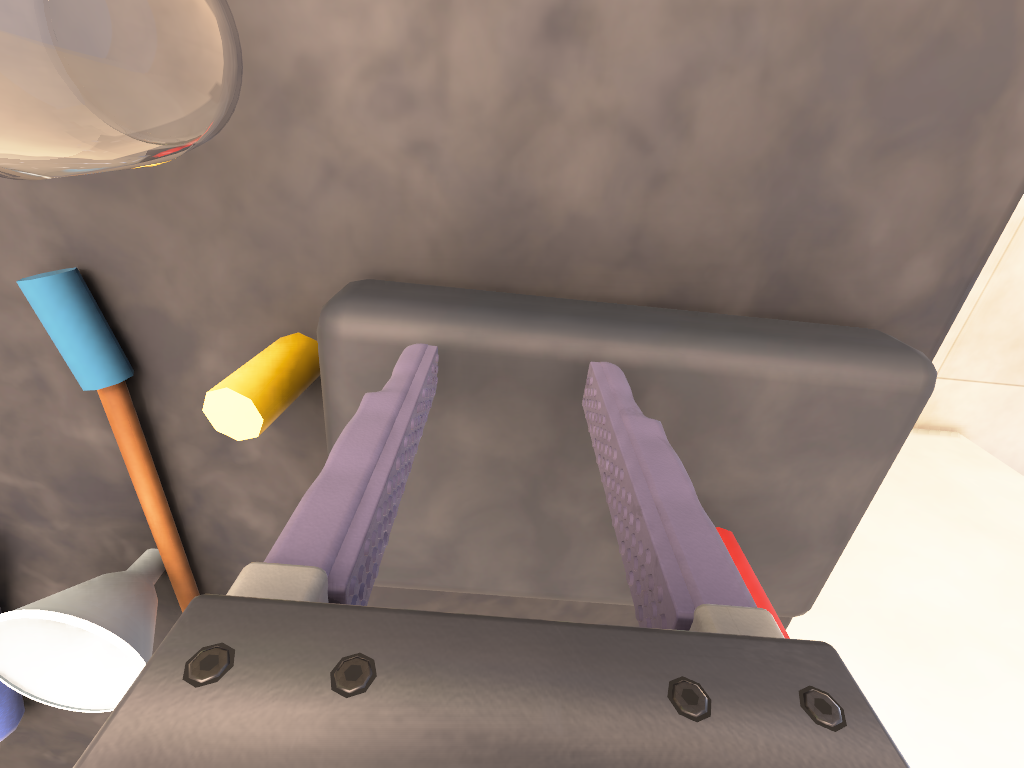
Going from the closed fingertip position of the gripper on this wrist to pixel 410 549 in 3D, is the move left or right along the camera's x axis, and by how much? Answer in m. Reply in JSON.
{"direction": "left", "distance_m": 0.050}

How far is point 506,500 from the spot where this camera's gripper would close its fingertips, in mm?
78

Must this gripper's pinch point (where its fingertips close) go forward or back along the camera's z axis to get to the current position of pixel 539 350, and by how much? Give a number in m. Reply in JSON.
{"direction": "forward", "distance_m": 0.020}

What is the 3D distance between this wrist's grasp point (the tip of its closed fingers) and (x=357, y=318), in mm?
66

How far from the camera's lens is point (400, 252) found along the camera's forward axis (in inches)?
8.66

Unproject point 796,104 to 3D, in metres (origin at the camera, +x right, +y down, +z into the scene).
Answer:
(0.113, -0.111, 0.192)

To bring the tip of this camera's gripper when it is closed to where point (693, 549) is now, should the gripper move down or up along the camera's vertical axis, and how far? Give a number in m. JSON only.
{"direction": "down", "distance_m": 0.033}

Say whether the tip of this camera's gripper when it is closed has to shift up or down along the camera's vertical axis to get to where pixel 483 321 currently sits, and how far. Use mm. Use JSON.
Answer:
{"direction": "up", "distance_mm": 21}

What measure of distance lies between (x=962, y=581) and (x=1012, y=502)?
0.394 meters

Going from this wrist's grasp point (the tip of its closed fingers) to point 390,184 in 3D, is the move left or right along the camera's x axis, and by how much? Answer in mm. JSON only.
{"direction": "left", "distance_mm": 52}

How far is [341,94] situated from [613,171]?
0.375ft

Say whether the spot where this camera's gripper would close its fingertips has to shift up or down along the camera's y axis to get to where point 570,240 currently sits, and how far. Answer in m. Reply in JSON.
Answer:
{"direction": "up", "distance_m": 0.061}

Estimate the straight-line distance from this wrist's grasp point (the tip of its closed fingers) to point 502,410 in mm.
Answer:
35

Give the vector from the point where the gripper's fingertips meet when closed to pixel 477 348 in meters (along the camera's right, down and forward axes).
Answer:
(-0.013, -0.011, 0.020)

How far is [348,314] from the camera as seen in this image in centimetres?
18.6

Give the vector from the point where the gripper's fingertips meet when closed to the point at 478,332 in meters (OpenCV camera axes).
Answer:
(-0.013, -0.017, 0.019)

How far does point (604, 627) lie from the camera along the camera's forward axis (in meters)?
0.061

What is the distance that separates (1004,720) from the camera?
60.9 cm

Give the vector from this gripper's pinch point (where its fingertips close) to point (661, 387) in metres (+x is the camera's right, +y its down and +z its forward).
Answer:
(0.060, 0.004, 0.026)

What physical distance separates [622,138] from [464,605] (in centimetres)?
29.3
